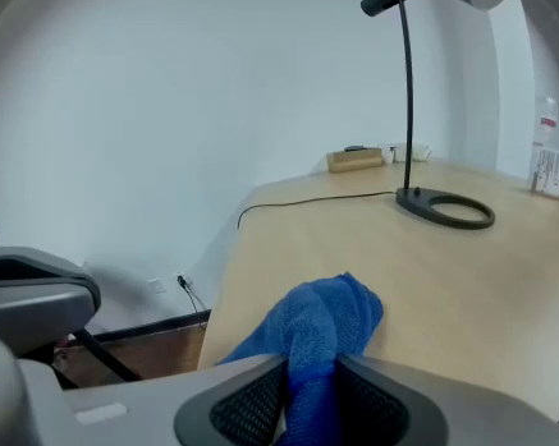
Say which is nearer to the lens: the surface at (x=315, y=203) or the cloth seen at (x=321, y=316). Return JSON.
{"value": "cloth seen at (x=321, y=316)"}

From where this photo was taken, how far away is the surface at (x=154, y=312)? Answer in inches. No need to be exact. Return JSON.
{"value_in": 46}

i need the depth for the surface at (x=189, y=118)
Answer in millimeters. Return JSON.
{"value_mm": 833}

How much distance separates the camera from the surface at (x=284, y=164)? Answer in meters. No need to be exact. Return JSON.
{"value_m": 0.91}

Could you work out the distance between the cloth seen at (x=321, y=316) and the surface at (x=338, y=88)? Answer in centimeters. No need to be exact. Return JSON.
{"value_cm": 101}

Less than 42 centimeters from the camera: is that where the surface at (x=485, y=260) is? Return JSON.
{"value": true}

